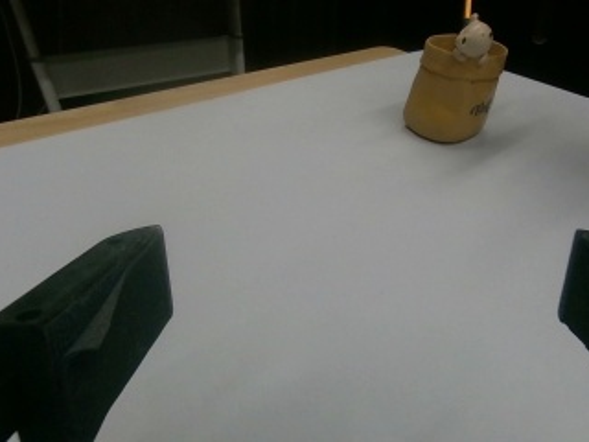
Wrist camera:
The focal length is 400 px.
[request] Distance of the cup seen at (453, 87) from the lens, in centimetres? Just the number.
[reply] 32.7
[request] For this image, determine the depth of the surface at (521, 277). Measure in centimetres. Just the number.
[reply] 23.1
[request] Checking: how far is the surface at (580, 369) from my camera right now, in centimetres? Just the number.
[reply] 18.4
